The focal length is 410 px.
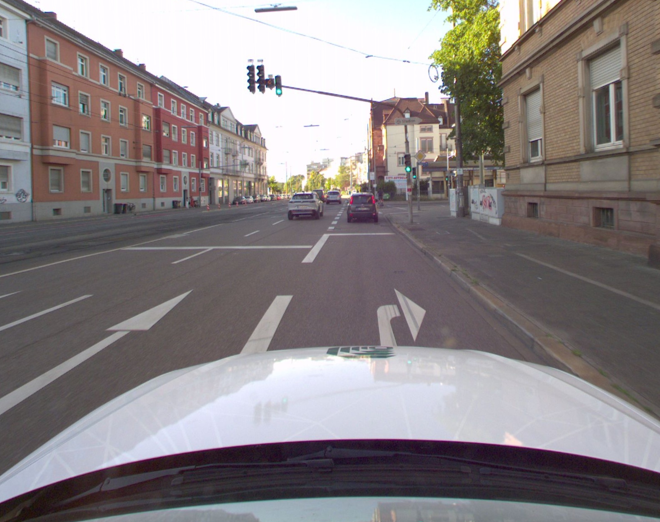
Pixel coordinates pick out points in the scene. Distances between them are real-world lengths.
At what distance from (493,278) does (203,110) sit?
64081 millimetres

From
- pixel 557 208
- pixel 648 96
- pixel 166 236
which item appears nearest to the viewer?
pixel 648 96

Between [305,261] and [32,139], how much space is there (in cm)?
3129

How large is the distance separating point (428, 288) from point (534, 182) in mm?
7291

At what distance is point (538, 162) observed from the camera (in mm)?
11085

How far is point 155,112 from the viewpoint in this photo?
157ft

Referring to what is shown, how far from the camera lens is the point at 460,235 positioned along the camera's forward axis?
1249 centimetres

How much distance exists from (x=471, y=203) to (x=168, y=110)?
4464 centimetres

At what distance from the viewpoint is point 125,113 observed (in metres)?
42.0

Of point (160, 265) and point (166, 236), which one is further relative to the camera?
point (166, 236)

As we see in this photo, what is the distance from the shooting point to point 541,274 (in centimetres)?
658

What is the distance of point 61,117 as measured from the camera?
32353mm

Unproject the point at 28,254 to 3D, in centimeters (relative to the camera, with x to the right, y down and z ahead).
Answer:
(-833, -27, 1198)

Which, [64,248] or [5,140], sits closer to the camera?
[64,248]

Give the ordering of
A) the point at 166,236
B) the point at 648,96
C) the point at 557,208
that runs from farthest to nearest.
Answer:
the point at 166,236 → the point at 557,208 → the point at 648,96

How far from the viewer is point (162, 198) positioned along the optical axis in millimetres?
50838

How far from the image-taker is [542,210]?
1135cm

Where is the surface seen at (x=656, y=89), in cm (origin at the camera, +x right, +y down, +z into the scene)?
(528, -269, 590)

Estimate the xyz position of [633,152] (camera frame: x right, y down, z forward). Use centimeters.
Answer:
(592, -204, 731)

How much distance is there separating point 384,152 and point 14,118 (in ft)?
179

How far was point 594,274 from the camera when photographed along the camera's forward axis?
6.33 m

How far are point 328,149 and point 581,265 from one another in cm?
6038

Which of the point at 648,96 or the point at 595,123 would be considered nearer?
the point at 648,96
